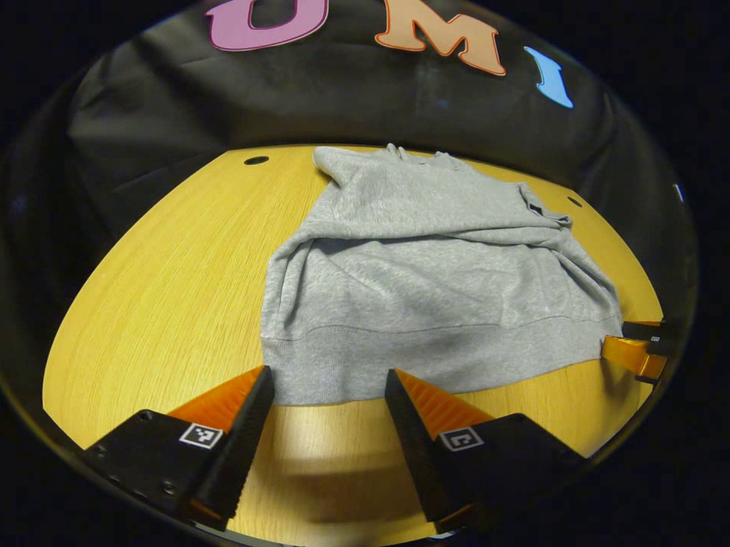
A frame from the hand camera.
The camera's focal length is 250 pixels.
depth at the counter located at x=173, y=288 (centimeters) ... 17.7
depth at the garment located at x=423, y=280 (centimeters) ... 19.6
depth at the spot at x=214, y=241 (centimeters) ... 22.9
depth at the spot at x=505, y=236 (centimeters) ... 24.9
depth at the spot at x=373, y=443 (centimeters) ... 11.3
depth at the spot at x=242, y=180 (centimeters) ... 34.9
